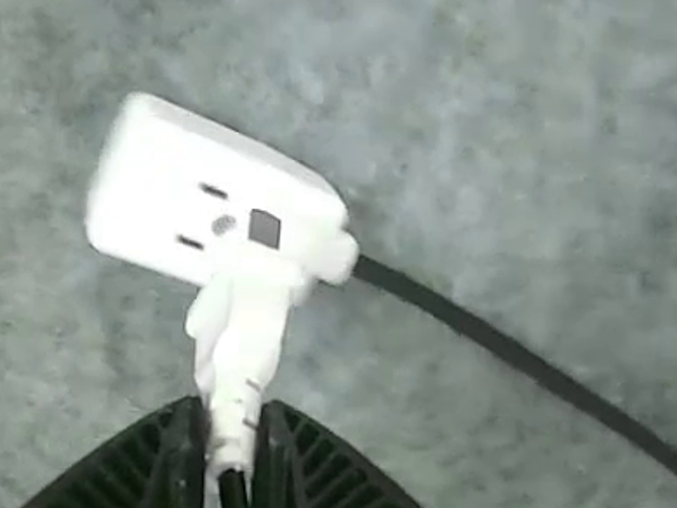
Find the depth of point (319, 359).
20.5 cm.
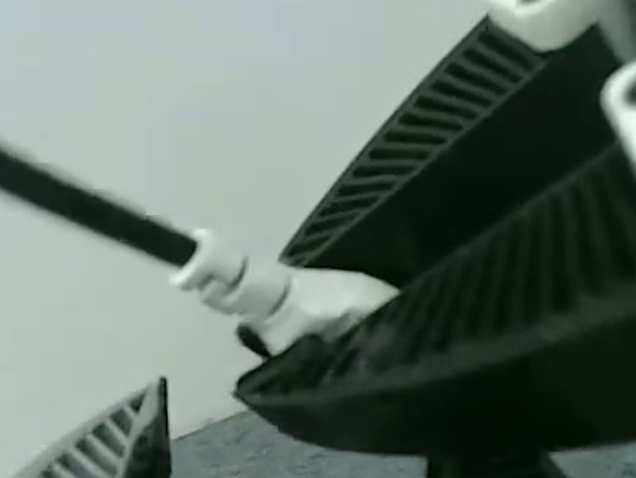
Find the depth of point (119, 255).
52.2 cm.
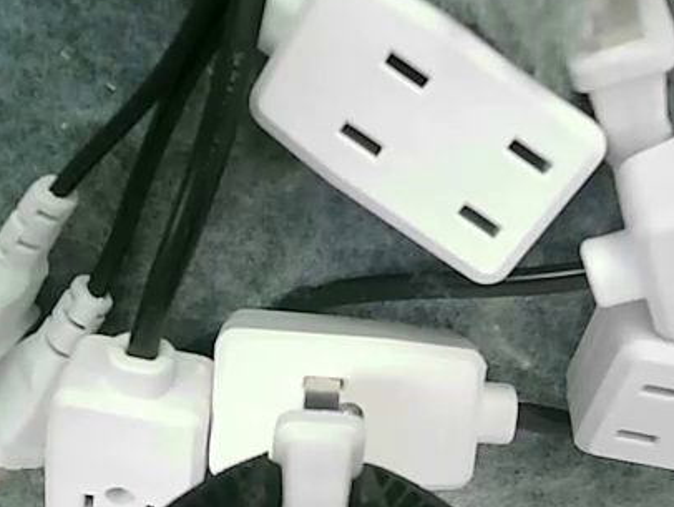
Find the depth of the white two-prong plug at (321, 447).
11.5 cm.
